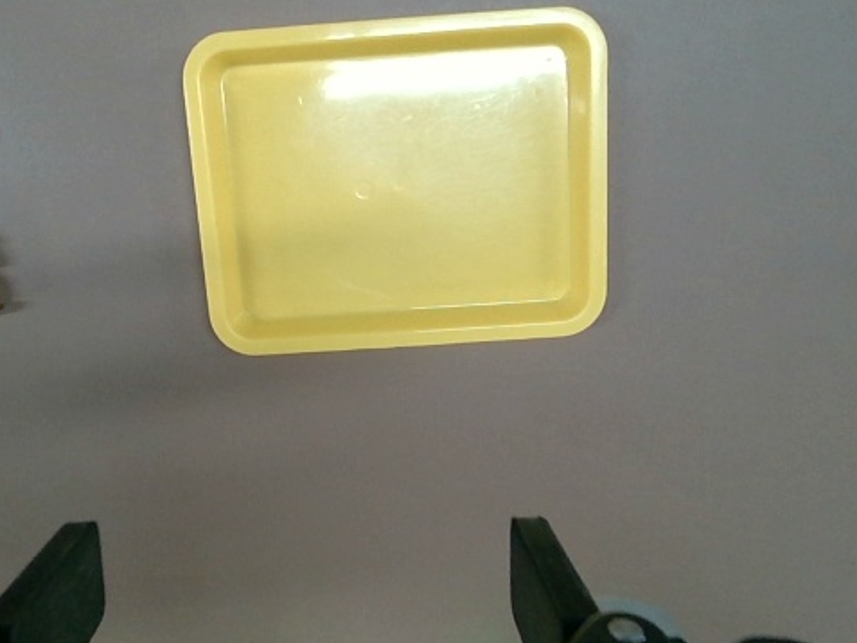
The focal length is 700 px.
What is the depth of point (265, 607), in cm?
67.0
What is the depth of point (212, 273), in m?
0.580
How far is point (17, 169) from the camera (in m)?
0.593
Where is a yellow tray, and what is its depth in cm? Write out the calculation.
Position in the image: (405, 317)
Edge pixels: (196, 196), (606, 169)
Span in pixels = √((606 - 196)² + (196 - 169)²) = 411 px
Physical span ≈ 33.3 cm
Depth = focal length × physical span / span in pixels = 700 × 33.3 / 411 = 56.7 cm
